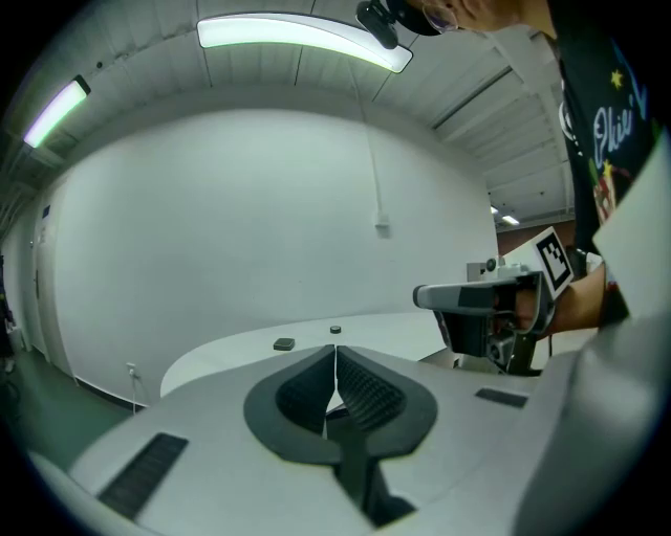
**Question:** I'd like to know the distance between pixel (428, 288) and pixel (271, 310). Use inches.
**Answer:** Around 31.5 inches, point to point.

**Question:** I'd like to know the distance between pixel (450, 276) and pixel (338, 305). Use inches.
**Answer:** Around 39.3 inches, point to point.

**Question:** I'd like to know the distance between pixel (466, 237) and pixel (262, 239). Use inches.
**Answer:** Around 67.3 inches, point to point.

